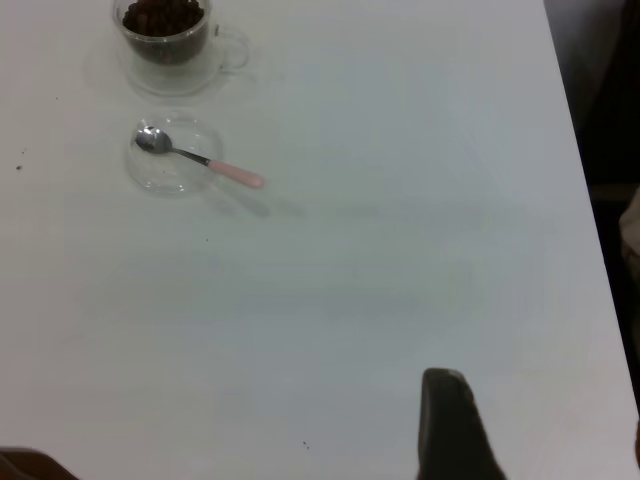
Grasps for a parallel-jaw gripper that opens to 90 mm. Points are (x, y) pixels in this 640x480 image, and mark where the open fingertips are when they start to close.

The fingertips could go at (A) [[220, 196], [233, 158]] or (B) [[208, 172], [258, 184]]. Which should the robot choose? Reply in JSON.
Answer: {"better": "A", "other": "too_narrow"}

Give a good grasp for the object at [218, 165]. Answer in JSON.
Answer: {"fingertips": [[224, 192], [240, 165]]}

